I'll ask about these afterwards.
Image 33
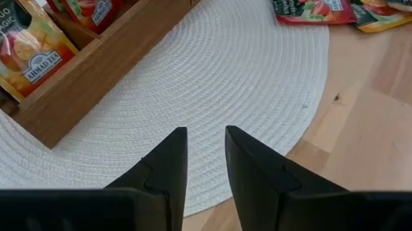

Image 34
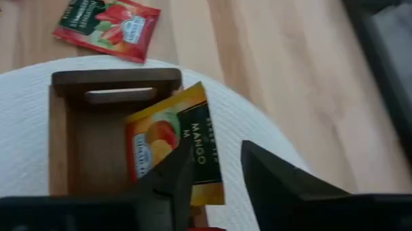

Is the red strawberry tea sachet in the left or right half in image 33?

right

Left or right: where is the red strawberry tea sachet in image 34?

left

